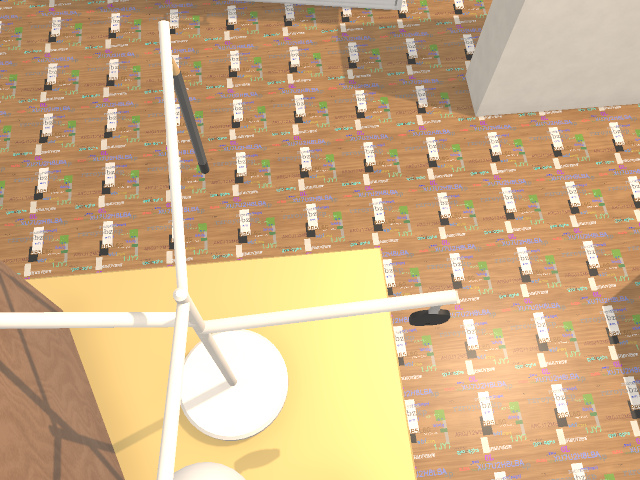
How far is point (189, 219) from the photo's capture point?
1.599m

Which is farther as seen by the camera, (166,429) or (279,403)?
(279,403)

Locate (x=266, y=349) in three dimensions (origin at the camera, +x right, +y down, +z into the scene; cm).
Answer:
(-5.2, 10.7, 59.8)

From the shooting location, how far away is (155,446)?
1.883ft

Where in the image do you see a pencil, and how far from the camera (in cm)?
[189, 118], 41.5 cm

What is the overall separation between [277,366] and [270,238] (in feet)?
3.285

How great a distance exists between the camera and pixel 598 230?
1.607m

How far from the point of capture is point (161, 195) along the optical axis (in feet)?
5.334

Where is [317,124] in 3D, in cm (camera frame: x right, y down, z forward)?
(-0.7, -32.5, 172.4)

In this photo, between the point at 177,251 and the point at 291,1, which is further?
the point at 291,1

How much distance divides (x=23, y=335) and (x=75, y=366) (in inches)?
4.52

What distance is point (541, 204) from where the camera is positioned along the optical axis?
1635 millimetres

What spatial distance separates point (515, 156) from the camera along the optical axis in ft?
5.556

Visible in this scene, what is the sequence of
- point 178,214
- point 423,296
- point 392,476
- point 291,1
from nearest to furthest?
1. point 178,214
2. point 423,296
3. point 392,476
4. point 291,1

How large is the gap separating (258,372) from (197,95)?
1.319 m

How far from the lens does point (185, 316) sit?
0.343 metres

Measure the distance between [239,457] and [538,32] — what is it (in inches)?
49.49

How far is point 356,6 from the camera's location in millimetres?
1894
